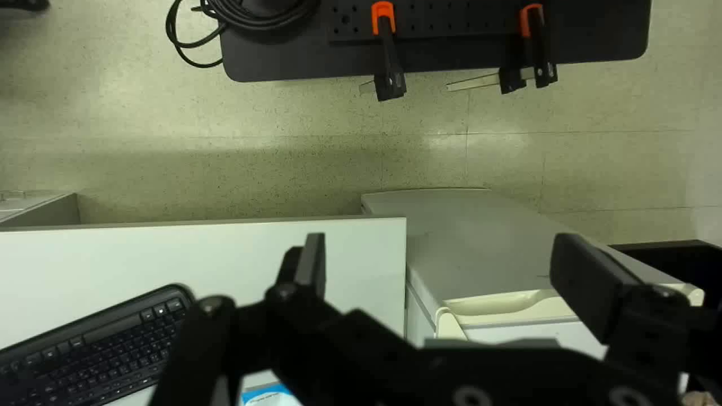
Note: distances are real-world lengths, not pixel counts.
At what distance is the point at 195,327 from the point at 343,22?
562 millimetres

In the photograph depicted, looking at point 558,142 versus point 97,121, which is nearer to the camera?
point 97,121

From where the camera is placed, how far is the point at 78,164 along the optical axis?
1314 mm

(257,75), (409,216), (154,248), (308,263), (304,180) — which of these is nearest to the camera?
(308,263)

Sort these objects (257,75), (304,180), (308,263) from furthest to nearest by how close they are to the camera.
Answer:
(304,180)
(257,75)
(308,263)

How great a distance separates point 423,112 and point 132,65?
36.59 inches

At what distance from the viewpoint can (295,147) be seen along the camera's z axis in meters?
1.385

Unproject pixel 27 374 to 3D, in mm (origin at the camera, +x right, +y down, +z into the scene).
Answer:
(-629, 319, 781)

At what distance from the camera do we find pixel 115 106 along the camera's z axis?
50.75 inches

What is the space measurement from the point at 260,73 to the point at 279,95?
775 millimetres

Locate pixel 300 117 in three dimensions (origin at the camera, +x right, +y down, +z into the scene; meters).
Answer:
(-0.202, -0.288, 1.365)

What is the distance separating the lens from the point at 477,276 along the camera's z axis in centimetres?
77.8

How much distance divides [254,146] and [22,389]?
84.6 centimetres

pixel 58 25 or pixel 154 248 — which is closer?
pixel 154 248

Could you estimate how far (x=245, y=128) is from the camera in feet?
4.429

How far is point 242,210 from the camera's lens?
4.611 ft

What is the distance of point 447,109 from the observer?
1.423 metres

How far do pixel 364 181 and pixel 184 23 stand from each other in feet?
2.409

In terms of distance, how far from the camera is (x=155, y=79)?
4.211 feet

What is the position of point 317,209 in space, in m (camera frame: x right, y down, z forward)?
(-0.155, 0.016, 1.441)

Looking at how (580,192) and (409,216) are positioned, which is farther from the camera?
(580,192)

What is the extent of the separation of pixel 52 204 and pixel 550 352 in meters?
1.458

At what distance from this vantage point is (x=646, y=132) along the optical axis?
1517 mm
